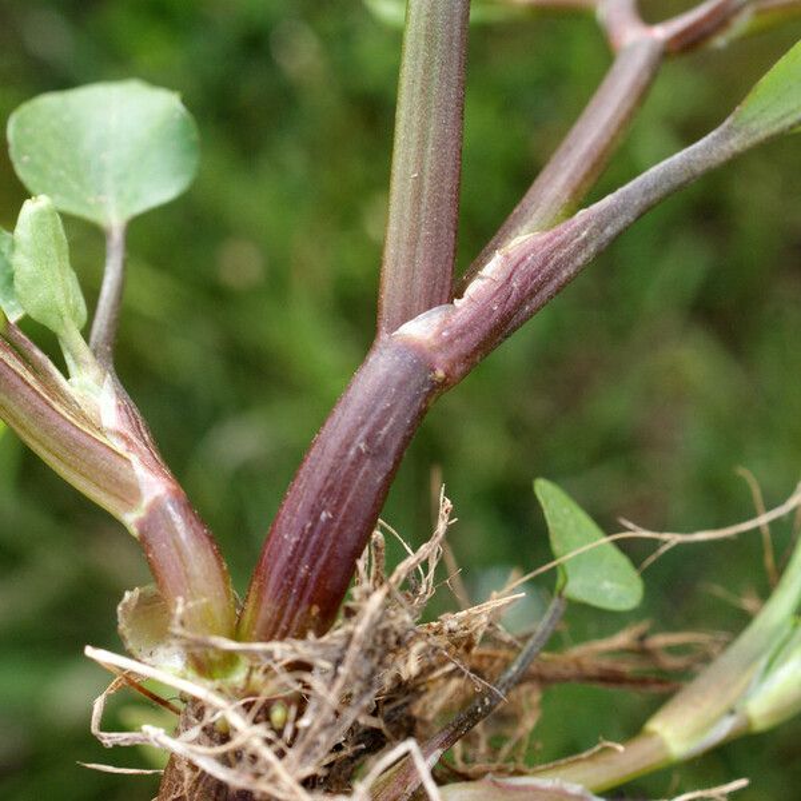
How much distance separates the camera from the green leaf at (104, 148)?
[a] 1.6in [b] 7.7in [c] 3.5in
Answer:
[c]
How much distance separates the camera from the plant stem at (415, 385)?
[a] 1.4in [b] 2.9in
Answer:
[b]
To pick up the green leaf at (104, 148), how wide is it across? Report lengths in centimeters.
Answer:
1.0cm
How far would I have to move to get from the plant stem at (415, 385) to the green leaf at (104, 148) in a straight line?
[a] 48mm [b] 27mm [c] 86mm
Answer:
[b]
